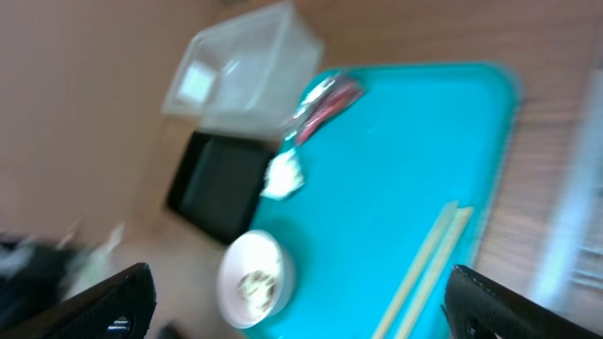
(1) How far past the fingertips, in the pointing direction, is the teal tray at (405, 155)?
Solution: 0.28 m
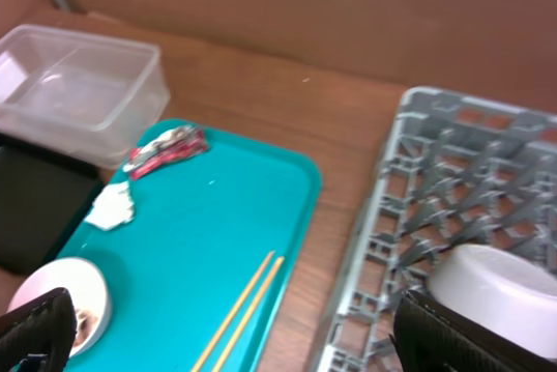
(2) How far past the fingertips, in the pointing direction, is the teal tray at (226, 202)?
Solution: 0.37 m
